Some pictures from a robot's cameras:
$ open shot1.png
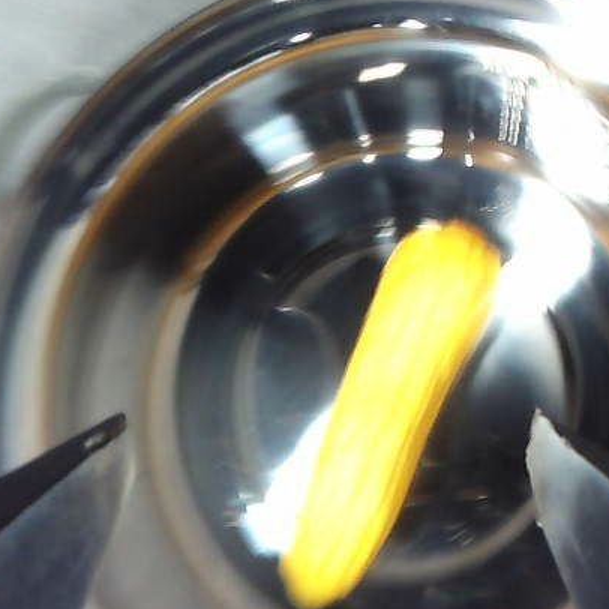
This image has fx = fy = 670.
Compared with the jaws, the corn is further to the right in the image.
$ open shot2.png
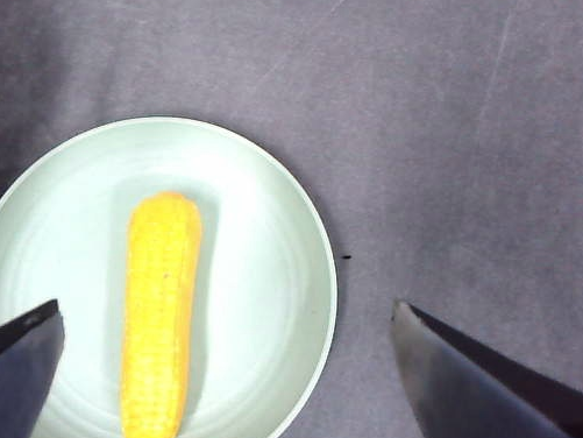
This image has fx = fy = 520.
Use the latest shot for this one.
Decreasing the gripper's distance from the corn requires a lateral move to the left.
